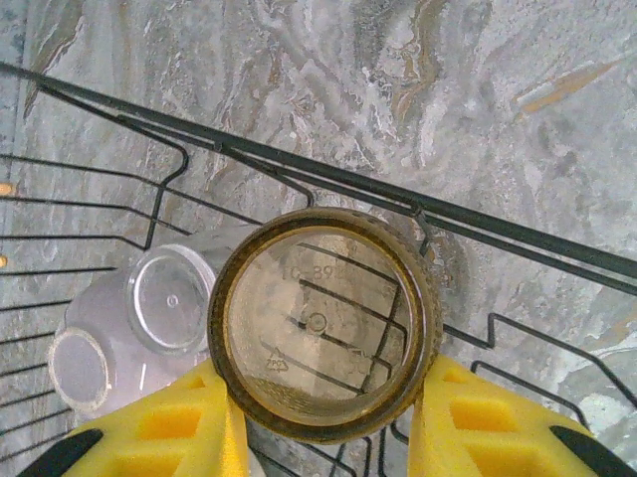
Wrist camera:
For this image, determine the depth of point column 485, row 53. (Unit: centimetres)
22.5 centimetres
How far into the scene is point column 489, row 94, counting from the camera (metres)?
0.226 metres
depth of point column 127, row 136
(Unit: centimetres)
32.1 centimetres
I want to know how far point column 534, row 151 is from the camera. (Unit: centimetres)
21.9 centimetres
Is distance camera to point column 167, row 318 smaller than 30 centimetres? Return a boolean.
true
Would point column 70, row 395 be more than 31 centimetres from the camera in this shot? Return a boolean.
false
